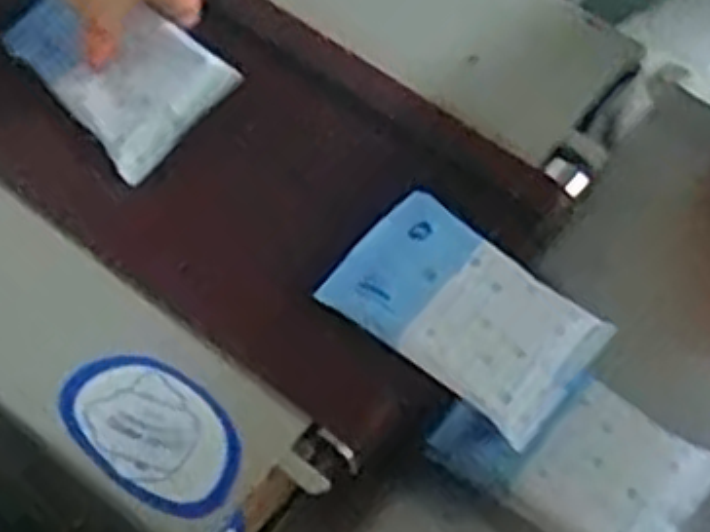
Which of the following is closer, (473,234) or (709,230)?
(473,234)

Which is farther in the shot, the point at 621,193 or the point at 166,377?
the point at 621,193

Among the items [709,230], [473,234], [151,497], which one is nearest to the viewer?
[151,497]

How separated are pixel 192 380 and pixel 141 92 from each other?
17.3cm

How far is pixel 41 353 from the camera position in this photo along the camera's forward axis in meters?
0.633

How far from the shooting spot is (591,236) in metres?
0.855

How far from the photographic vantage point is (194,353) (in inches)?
24.95

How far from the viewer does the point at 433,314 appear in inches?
25.05

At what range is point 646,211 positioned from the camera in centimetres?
85.2

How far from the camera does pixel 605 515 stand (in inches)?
25.36

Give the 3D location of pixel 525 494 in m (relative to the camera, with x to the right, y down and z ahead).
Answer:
(0.090, 0.121, 0.658)

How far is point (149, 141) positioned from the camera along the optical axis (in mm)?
689

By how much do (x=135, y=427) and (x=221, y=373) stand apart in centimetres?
5.2

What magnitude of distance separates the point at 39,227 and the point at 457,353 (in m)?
0.238

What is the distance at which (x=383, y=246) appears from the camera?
65.2cm

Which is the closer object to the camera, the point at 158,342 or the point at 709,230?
the point at 158,342

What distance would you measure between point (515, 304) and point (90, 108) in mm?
265

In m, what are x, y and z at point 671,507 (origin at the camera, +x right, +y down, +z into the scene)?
(0.166, 0.127, 0.653)

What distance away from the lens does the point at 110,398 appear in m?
0.618

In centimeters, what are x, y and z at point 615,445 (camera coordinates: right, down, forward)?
(13.9, 9.6, 66.5)

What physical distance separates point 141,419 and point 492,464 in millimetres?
189

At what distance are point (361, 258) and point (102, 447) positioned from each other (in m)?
0.166

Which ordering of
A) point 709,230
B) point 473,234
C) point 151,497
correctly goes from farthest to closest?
point 709,230
point 473,234
point 151,497
